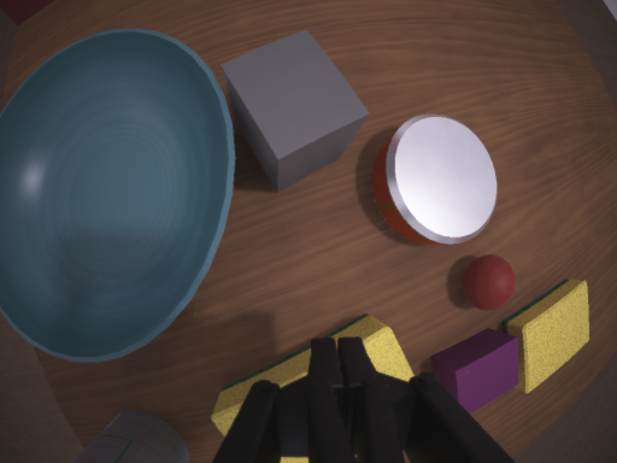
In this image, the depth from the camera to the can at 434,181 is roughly sixteen centimetres.
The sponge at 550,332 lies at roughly eighteen centimetres from the camera.
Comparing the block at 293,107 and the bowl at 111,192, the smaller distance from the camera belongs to the block.
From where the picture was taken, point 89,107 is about sixteen centimetres away.
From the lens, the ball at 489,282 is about sixteen centimetres away.
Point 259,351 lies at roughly eighteen centimetres from the camera.
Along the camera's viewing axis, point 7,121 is twelve centimetres out.
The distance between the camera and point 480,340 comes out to eighteen centimetres.
